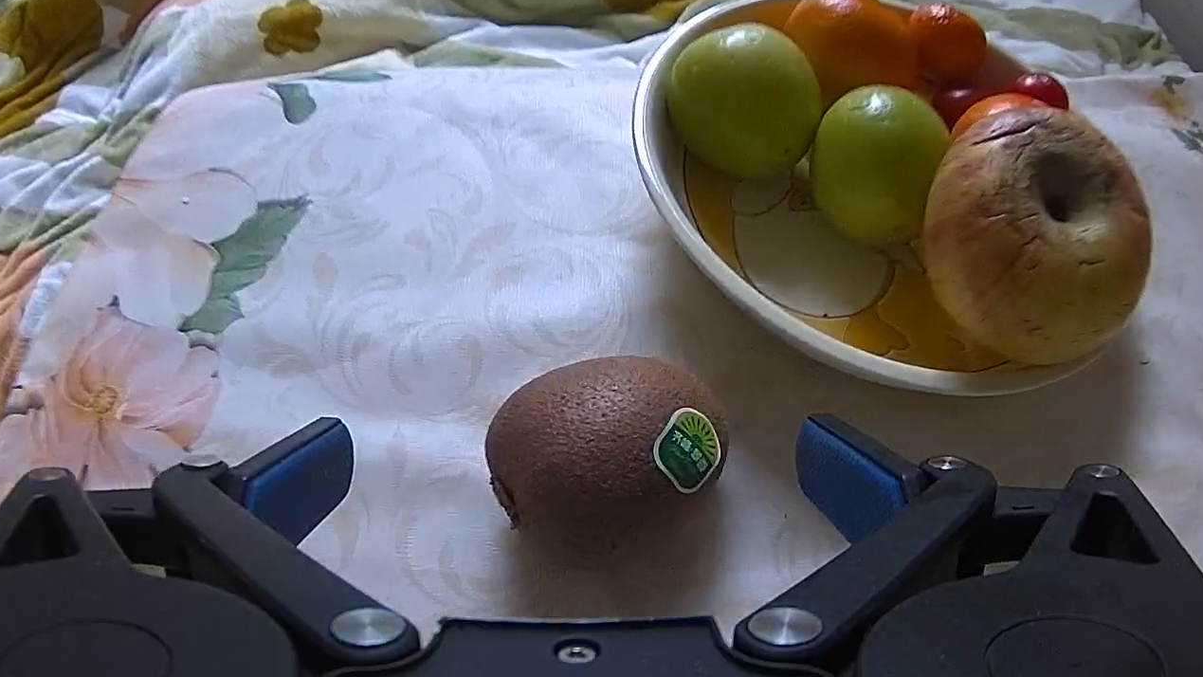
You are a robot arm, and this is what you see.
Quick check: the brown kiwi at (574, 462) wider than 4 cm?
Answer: yes
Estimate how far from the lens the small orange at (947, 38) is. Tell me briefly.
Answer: Close to 25.4 cm.
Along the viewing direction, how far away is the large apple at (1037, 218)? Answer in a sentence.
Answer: The camera is 15.1 cm from the large apple at (1037, 218).
